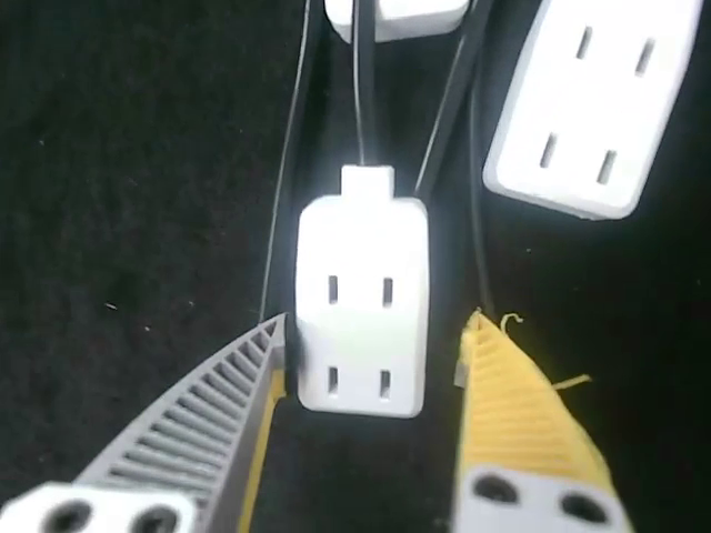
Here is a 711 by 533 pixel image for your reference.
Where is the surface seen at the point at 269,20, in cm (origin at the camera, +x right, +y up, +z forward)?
(-1.9, 6.2, 13.2)

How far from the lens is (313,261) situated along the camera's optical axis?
4.54 inches

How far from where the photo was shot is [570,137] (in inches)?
3.93

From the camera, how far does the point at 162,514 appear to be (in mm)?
70

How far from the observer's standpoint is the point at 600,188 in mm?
101

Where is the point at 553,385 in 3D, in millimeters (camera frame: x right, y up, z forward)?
(54, -32, 129)

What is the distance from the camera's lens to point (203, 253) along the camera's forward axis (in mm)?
141

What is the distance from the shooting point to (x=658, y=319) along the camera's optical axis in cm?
12.4

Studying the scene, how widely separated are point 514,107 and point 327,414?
9.1cm

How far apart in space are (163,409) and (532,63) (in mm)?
96

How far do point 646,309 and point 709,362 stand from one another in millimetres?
20

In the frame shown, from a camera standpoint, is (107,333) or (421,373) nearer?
(421,373)

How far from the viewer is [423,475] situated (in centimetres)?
13.7

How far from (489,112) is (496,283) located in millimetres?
42

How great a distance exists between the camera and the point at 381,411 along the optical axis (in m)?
0.118

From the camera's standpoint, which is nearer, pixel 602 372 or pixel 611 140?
pixel 611 140

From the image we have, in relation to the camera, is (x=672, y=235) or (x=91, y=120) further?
(x=91, y=120)

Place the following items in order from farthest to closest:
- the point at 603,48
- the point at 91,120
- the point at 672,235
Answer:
the point at 91,120
the point at 672,235
the point at 603,48

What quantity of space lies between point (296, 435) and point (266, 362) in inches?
1.75

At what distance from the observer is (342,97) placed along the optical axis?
0.422 feet

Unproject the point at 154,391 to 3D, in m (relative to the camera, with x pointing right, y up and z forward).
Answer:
(-0.054, -0.038, 0.147)

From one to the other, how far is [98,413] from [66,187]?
67mm

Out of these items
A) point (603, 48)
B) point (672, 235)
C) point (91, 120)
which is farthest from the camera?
point (91, 120)
